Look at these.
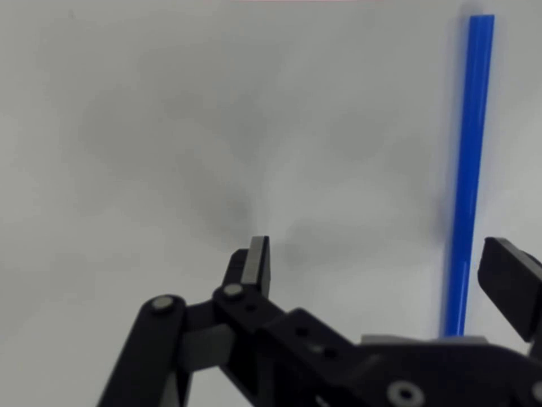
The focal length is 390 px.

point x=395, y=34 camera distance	13.7 centimetres
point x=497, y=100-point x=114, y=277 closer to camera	Point x=497, y=100
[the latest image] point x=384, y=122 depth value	14.8 centimetres
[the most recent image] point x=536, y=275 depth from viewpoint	11.8 centimetres
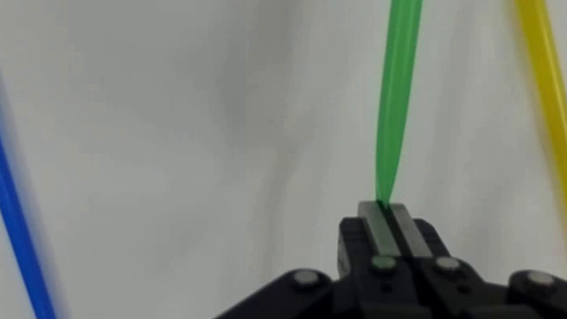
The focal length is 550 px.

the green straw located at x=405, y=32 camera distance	16.8 centimetres
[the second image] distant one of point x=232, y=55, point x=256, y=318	Point x=232, y=55
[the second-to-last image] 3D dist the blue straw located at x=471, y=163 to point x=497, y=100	2.5 centimetres
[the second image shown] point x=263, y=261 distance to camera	22.3 centimetres
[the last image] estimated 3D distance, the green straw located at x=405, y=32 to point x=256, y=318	10.3 centimetres
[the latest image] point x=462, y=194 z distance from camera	20.4 centimetres
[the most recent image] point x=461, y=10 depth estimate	17.4 centimetres
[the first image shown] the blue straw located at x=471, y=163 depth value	15.0 centimetres
